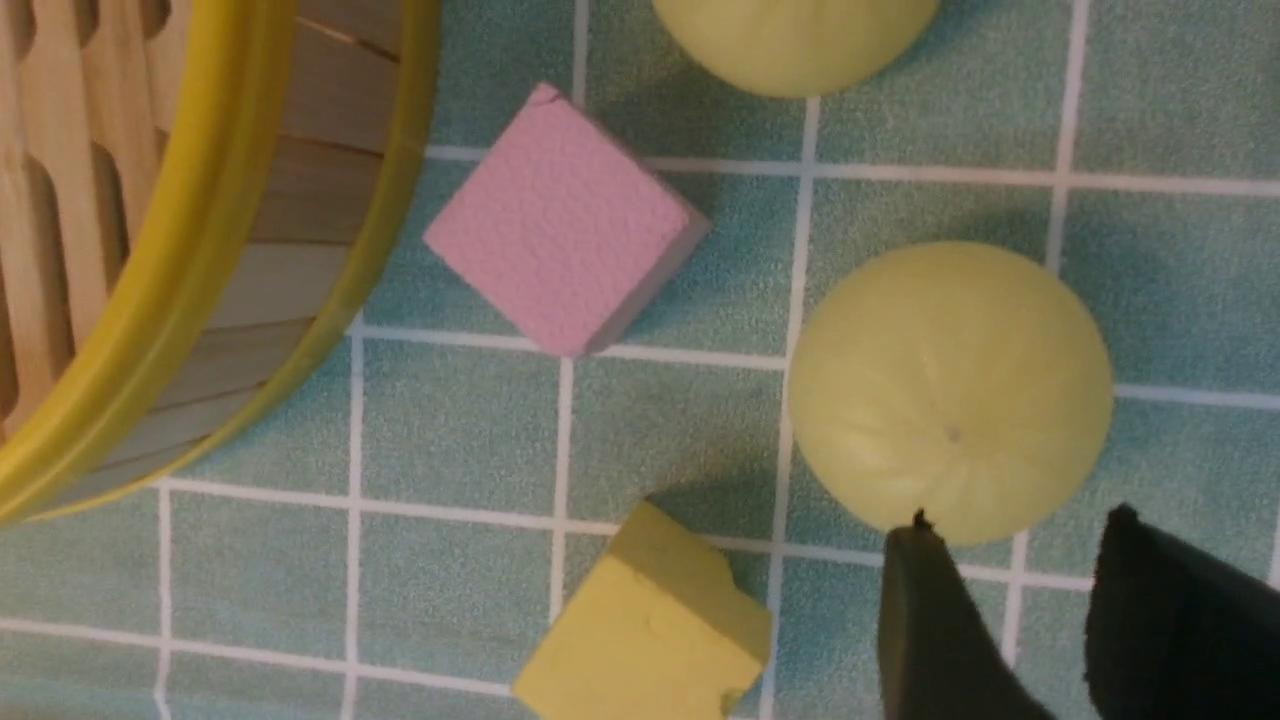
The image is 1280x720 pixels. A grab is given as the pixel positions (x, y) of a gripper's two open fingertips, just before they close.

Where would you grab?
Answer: [[517, 410], [687, 42]]

